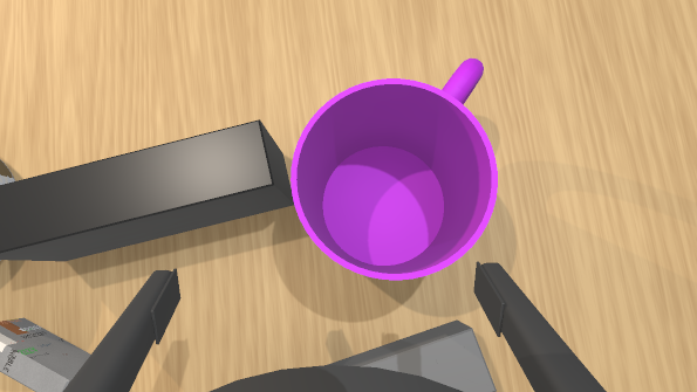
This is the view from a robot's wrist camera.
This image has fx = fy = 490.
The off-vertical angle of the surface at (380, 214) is 90 degrees.
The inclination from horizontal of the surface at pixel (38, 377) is 0 degrees.
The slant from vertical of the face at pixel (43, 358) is 1 degree.
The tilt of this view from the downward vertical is 8 degrees.
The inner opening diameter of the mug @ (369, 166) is 0.07 meters.
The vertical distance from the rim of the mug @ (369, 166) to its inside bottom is 0.08 meters.
